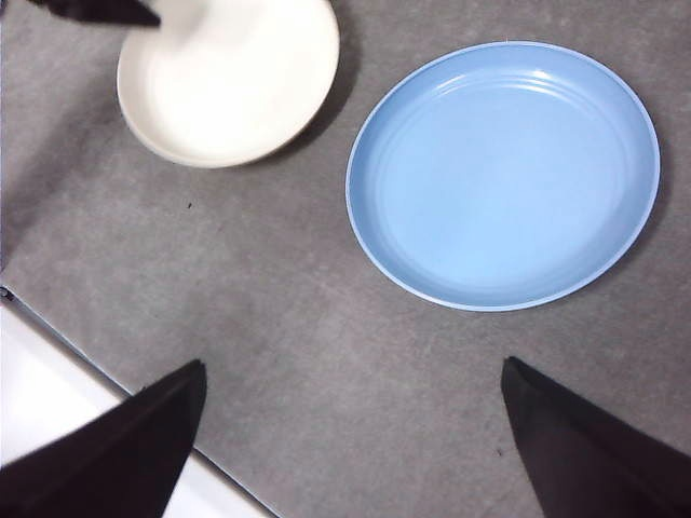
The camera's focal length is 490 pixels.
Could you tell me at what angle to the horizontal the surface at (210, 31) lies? around 21°
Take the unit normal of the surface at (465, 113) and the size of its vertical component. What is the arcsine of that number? around 86°
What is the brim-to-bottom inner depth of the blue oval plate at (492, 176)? around 1.9 cm
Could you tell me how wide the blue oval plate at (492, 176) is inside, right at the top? around 18.5 cm
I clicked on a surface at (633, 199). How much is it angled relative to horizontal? around 44°
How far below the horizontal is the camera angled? around 63°
